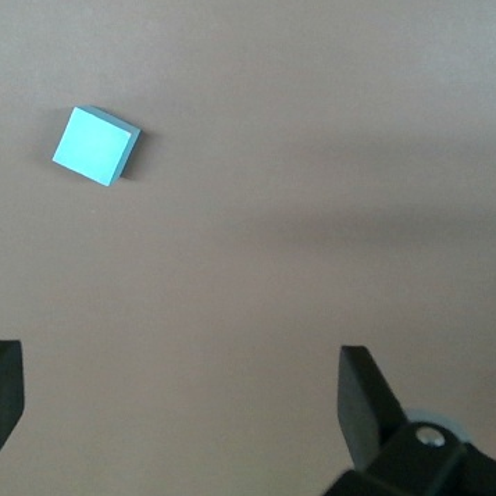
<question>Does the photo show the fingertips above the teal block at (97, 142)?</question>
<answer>no</answer>
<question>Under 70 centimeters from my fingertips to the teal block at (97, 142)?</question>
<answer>yes</answer>
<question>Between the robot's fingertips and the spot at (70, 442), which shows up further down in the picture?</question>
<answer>the spot at (70, 442)</answer>
